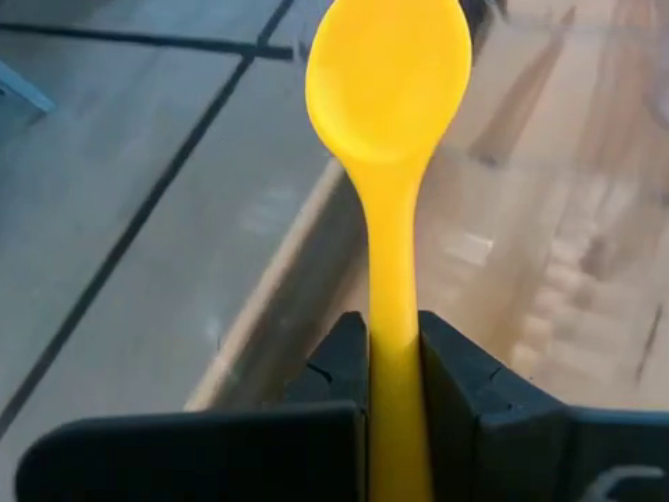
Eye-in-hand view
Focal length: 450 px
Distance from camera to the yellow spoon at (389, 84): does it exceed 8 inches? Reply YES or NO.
NO
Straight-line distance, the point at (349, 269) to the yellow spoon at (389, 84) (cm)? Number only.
12.1
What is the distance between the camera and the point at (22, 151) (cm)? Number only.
228.3
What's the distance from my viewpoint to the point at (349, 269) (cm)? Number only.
21.4
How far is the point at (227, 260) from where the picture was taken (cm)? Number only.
142.6
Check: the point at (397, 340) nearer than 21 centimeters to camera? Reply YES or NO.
YES
